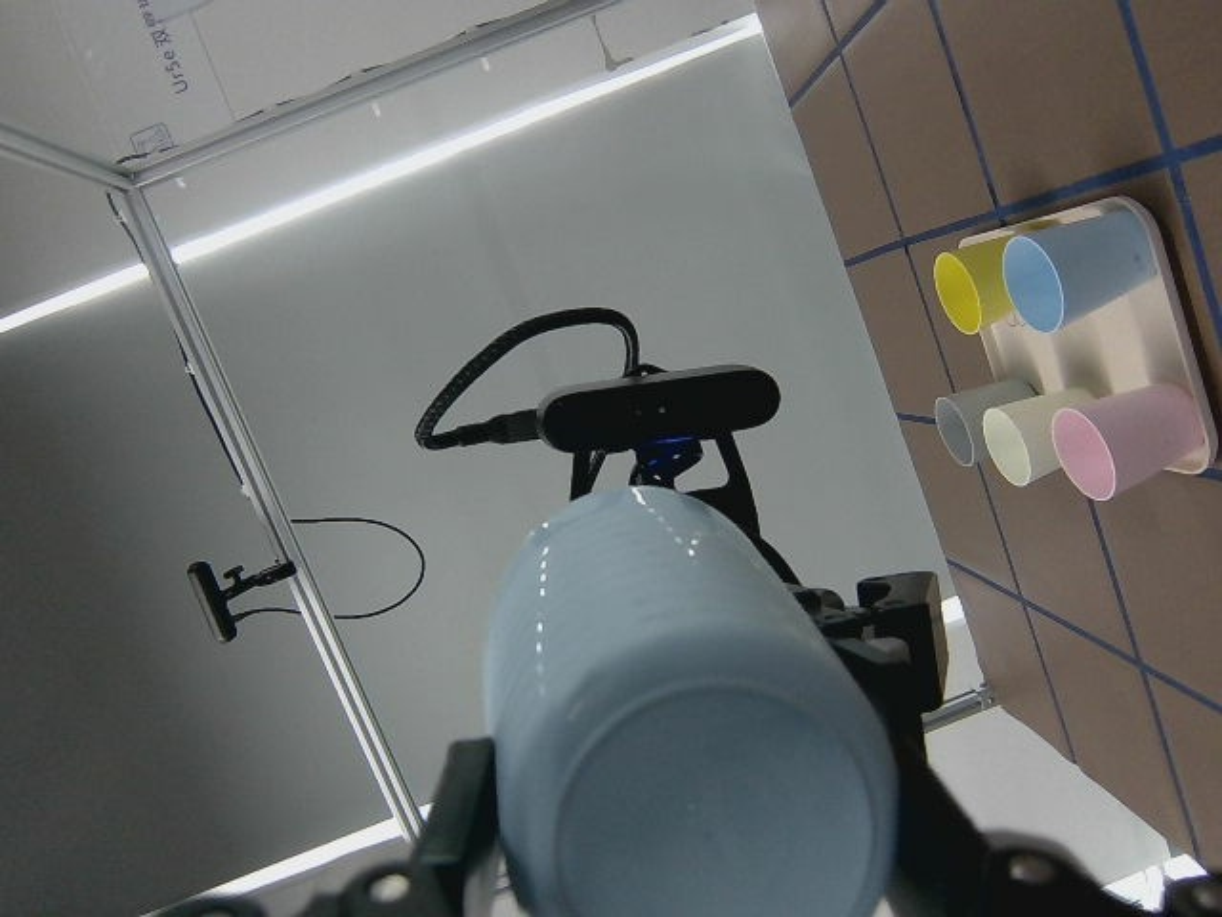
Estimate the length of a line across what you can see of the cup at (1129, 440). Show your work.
True size ≈ 6.3 cm
Edge pixels: (1114, 397), (1143, 478)
Size in pixels = √((1143 - 1114)² + (478 - 397)²) = 86 px
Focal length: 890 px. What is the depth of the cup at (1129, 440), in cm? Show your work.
Depth = focal length × true size / size in pixels = 890 × 6.3 / 86 = 65.2 cm
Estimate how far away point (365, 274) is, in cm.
232.2
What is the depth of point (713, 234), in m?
2.34
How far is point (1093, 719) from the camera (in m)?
1.04
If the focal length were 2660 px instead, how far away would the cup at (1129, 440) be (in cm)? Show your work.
Depth = focal length × true size / size in pixels = 2660 × 6.3 / 86 = 194.9 cm
